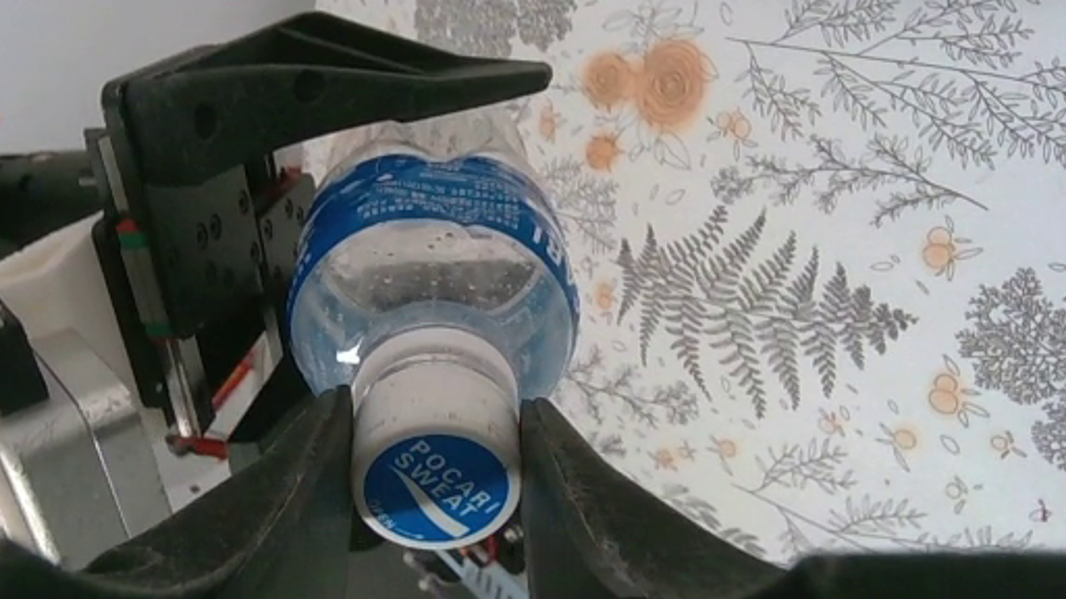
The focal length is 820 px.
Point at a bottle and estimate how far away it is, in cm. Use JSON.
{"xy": [433, 304], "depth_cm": 16.8}
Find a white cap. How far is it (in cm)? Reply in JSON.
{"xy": [433, 389], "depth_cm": 13.9}
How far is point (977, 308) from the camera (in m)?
0.32
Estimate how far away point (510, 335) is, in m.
0.17
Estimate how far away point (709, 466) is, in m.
0.43
